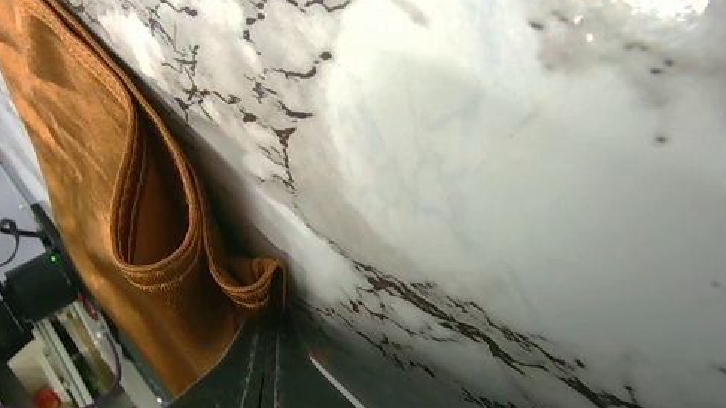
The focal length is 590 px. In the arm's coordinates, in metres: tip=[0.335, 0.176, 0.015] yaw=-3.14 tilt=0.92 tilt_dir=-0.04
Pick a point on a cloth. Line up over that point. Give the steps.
Cloth: pixel (128, 195)
Spot straight below the gripper: (282, 320)
Gap right in the image ≈ -0.052 m
Gap up in the image ≈ 0.014 m
Image right, in the arm's axes = (cos(yaw), sin(yaw)) = (cos(-3.14), sin(-3.14)) = (-1.000, -0.002)
Image up, in the arm's axes = (-sin(yaw), cos(yaw)) = (0.002, -1.000)
Move = gap right * image right + gap up * image up = -0.052 * (-1.000, -0.002) + 0.014 * (0.002, -1.000) = (0.052, -0.014) m
Goal = tip + move = (0.335, 0.176) + (0.052, -0.014) = (0.387, 0.162) m
Length of the move = sqrt(0.052^2 + (-0.014)^2) = 0.054 m
Lined up already (within 0.02 m)? 0.054 >= 0.02, so no
